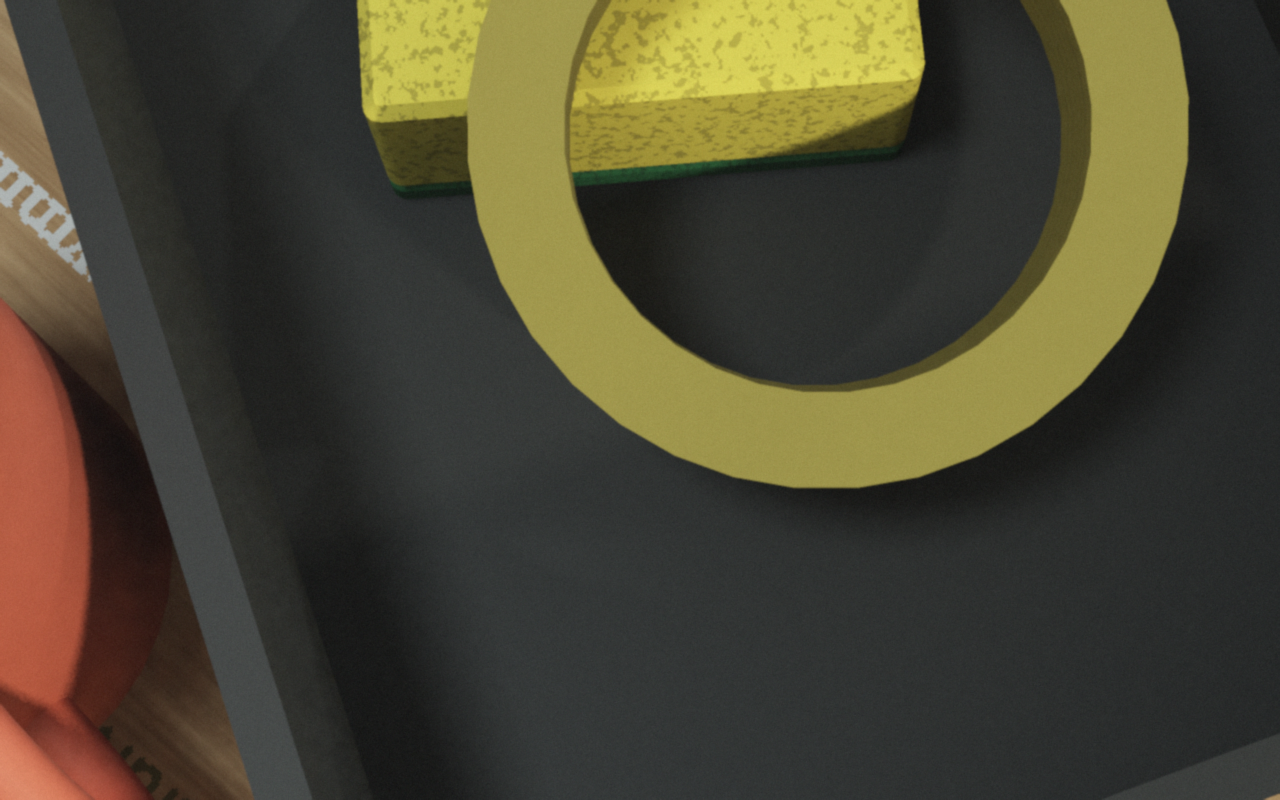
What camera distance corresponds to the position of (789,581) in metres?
0.370

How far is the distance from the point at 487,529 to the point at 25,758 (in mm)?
107

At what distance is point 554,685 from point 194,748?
0.195ft

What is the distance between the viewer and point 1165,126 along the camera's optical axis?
32.6 cm

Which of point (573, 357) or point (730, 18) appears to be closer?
point (573, 357)

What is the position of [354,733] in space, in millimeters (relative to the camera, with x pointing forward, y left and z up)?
(365, 46, -54)

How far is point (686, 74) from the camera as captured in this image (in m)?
0.350

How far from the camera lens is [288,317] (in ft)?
1.254

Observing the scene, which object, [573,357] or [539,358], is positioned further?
[539,358]

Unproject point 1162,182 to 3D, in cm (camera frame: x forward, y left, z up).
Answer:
(32.7, -7.5, 3.1)

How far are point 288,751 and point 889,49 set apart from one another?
0.142 metres

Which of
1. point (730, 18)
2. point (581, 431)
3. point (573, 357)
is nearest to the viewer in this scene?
point (573, 357)

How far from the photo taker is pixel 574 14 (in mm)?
326

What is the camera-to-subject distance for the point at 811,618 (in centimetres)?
36.8

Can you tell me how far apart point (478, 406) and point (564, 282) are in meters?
0.056

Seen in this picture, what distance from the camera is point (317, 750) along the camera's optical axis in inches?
12.35

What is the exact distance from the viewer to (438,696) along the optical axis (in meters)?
0.366

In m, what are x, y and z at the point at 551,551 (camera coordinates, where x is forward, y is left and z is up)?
(0.372, 0.014, -0.025)

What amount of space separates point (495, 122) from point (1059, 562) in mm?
119

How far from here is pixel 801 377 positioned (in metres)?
0.378

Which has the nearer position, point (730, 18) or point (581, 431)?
point (730, 18)

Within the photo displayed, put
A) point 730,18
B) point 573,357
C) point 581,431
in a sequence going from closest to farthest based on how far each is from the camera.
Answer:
point 573,357
point 730,18
point 581,431

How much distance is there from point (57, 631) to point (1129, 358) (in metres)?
0.178
